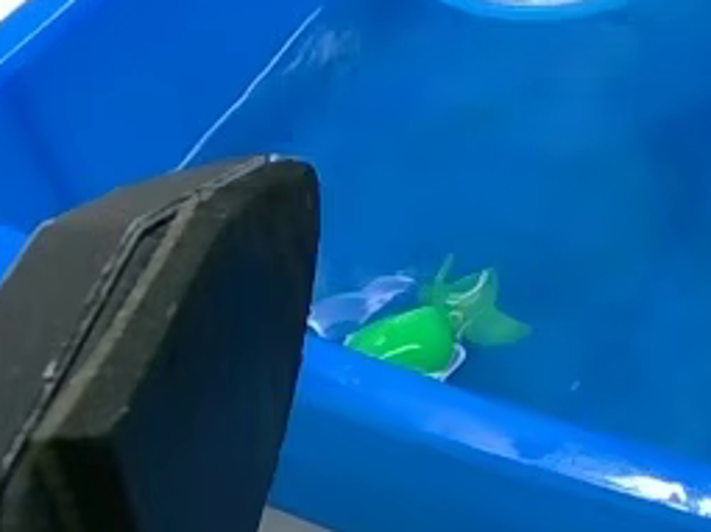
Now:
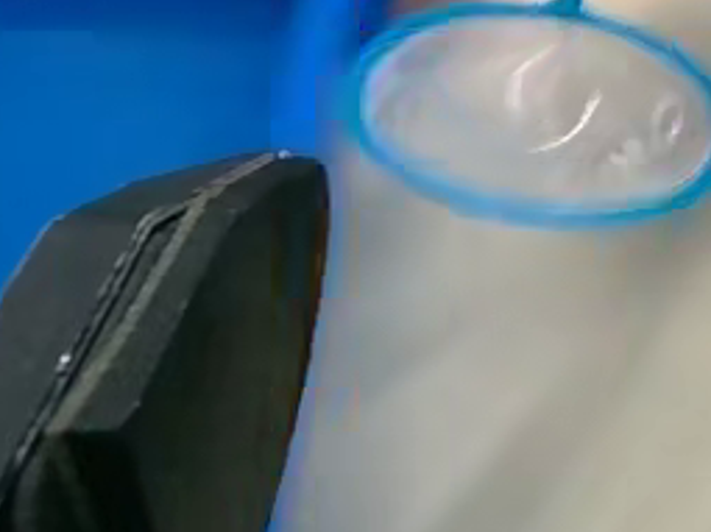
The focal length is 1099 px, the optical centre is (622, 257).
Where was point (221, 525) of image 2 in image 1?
on the gripper
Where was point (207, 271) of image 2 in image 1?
on the gripper
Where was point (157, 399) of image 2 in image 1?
on the gripper
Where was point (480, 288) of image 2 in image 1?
out of view
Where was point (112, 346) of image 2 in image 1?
on the gripper
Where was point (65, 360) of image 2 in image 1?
on the gripper
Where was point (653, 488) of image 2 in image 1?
out of view
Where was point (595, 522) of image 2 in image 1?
out of view
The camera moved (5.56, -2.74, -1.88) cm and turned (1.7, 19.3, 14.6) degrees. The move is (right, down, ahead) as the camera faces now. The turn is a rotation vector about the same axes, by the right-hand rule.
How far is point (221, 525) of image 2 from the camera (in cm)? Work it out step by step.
Same point in image 1: it moves with the camera, so can't triangulate
Estimated depth ≈ 7.1 cm
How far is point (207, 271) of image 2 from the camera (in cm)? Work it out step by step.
Same point in image 1: it moves with the camera, so can't triangulate
Estimated depth ≈ 6.8 cm
